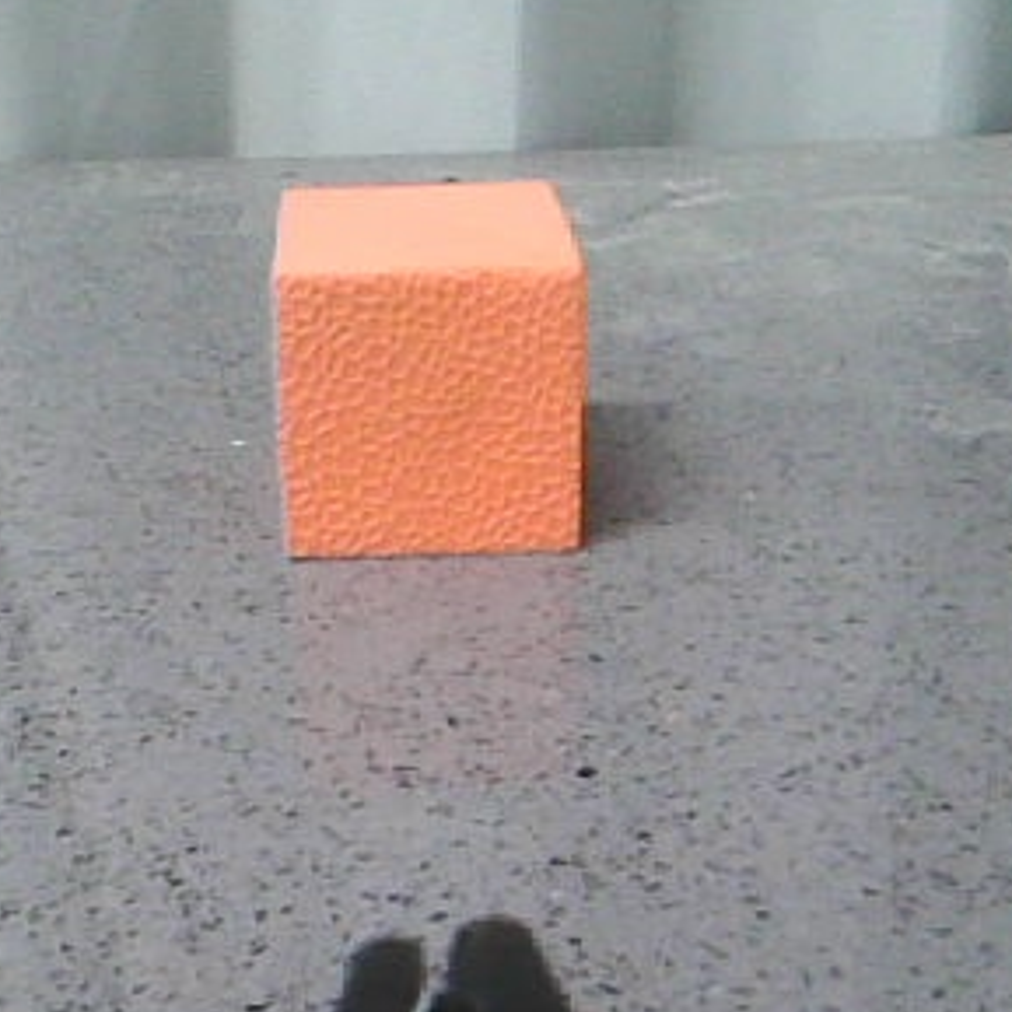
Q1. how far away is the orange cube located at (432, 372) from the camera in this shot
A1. Close to 33.0 centimeters.

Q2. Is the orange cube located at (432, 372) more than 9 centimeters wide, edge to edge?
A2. No.

